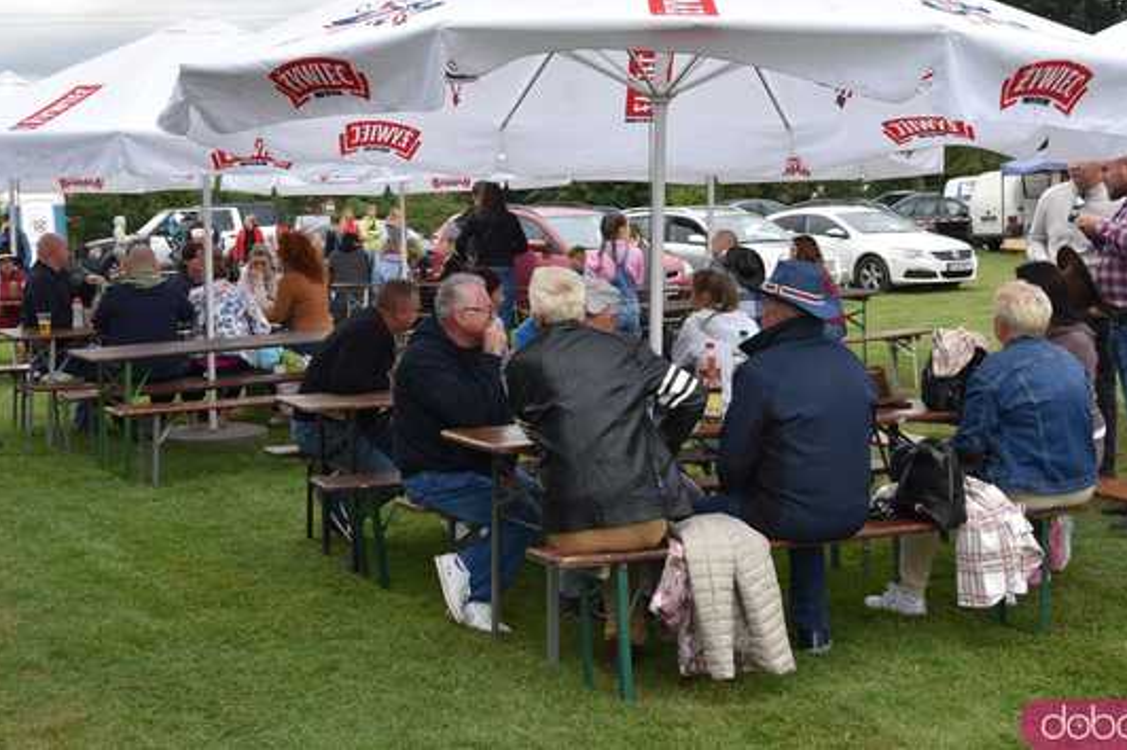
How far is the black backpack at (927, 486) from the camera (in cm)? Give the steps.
Endpoints: (940, 438), (940, 533)
Actual size: about 34.9 cm
Apparent size = 533 - 438 = 95 px
Focal length: about 1400 px
Depth = focal length * actual size / apparent size = 1400 * 34.9 / 95 = 514.3 cm
